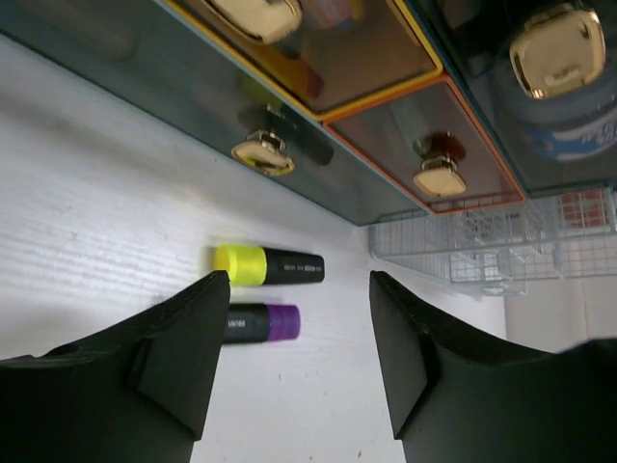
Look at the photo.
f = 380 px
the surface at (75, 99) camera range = 19.0 cm
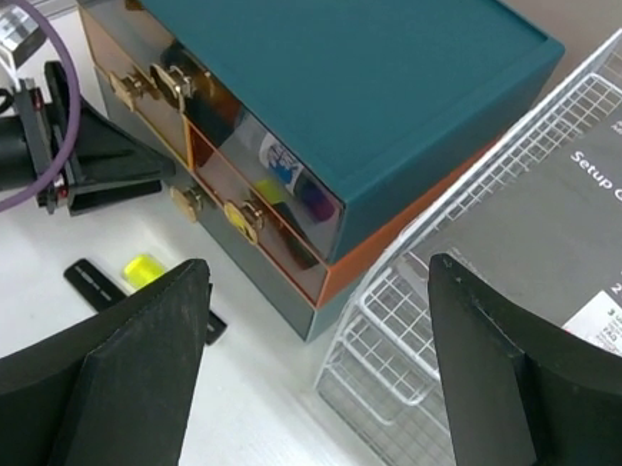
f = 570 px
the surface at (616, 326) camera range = 30.6 cm
